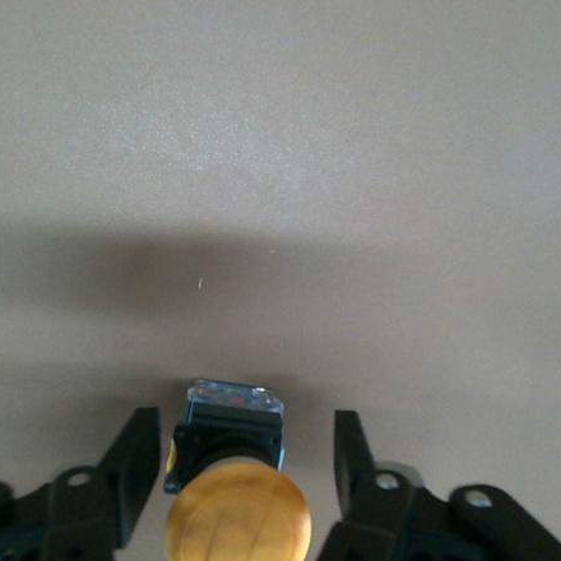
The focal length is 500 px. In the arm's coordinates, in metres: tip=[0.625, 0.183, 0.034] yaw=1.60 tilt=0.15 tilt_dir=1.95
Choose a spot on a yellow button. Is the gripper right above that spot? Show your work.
Yellow button: pixel (237, 510)
Going straight down, the gripper lands at: (249, 436)
Gap right in the image ≈ -0.006 m
Gap up in the image ≈ -0.004 m
Image right, in the arm's axes = (cos(yaw), sin(yaw)) = (cos(1.60), sin(1.60)) = (-0.029, 1.000)
Image up, in the arm's axes = (-sin(yaw), cos(yaw)) = (-1.000, -0.029)
Move = gap right * image right + gap up * image up = -0.006 * (-0.029, 1.000) + (-0.004) * (-1.000, -0.029) = (0.004, -0.006) m
Target = tip + move = (0.625, 0.183) + (0.004, -0.006) = (0.629, 0.177) m
Distance to move = sqrt(0.004^2 + (-0.006)^2) = 0.007 m
Lined up (within 0.02 m)? 0.007 < 0.02, so yes
